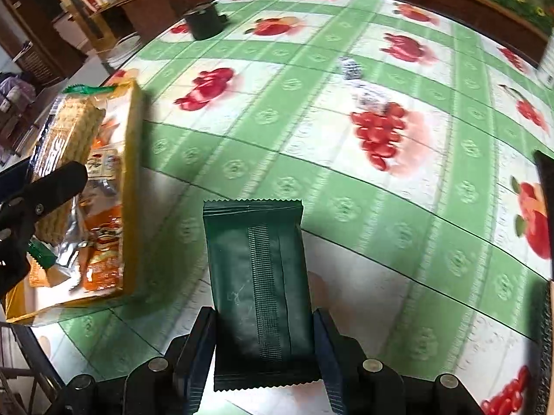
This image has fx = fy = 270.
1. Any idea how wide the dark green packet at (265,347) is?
4.5 centimeters.
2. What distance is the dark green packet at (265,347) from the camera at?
11.5 centimeters.
